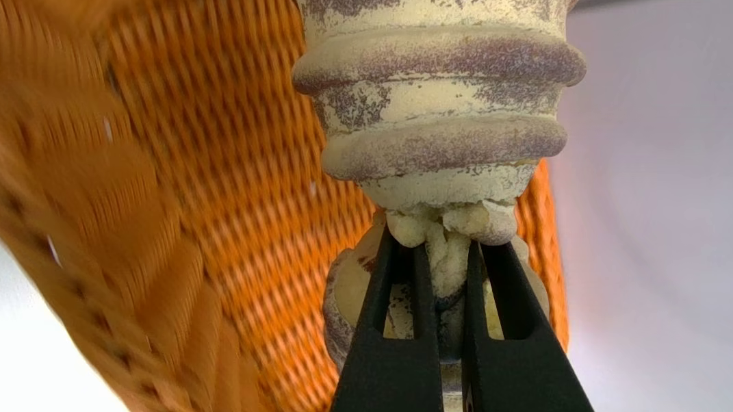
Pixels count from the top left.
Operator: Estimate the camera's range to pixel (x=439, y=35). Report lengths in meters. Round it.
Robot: The distance between the camera and pixel (x=439, y=35) comes out to 0.07 meters.
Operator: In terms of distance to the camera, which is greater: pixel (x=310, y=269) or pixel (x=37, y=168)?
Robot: Between pixel (x=310, y=269) and pixel (x=37, y=168), the greater distance from the camera belongs to pixel (x=310, y=269).
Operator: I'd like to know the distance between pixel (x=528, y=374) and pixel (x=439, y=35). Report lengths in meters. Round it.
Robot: A straight line from pixel (x=528, y=374) to pixel (x=439, y=35) would be 0.06 meters long.
